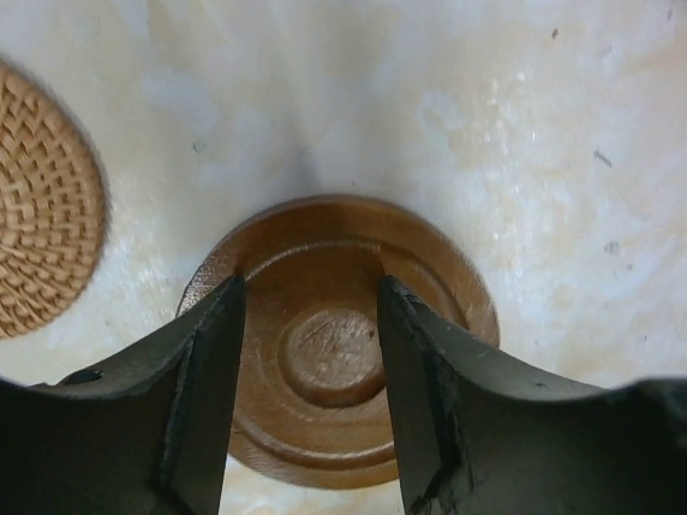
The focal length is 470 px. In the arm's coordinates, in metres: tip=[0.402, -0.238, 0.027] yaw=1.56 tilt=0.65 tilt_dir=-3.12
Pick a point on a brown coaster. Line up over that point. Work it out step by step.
Brown coaster: at (311, 421)
Where the gripper would land: (312, 285)
Gap right in the image ≈ -0.001 m
Gap up in the image ≈ -0.052 m
Image right, in the arm's axes = (cos(yaw), sin(yaw)) = (cos(1.56), sin(1.56)) = (0.011, 1.000)
Image up, in the arm's axes = (-sin(yaw), cos(yaw)) = (-1.000, 0.011)
Move = gap right × image right + gap up × image up = -0.001 × (0.011, 1.000) + (-0.052) × (-1.000, 0.011) = (0.052, -0.002) m
Goal = tip + move = (0.402, -0.238) + (0.052, -0.002) = (0.454, -0.240) m
Length of the move = √(0.052² + (-0.002)²) = 0.052 m
Already lined up (within 0.02 m)? 0.052 ≥ 0.02, so no
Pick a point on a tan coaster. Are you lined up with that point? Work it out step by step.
Tan coaster: at (12, 205)
Where the gripper would land: (312, 285)
Gap right in the image ≈ -0.097 m
Gap up in the image ≈ 0.026 m
Image right, in the arm's axes = (cos(yaw), sin(yaw)) = (cos(1.56), sin(1.56)) = (0.011, 1.000)
Image up, in the arm's axes = (-sin(yaw), cos(yaw)) = (-1.000, 0.011)
Move = gap right × image right + gap up × image up = -0.097 × (0.011, 1.000) + 0.026 × (-1.000, 0.011) = (-0.027, -0.097) m
Goal = tip + move = (0.402, -0.238) + (-0.027, -0.097) = (0.375, -0.335) m
Length of the move = √((-0.027)² + (-0.097)²) = 0.101 m
Lined up (within 0.02 m)? 0.101 ≥ 0.02, so no
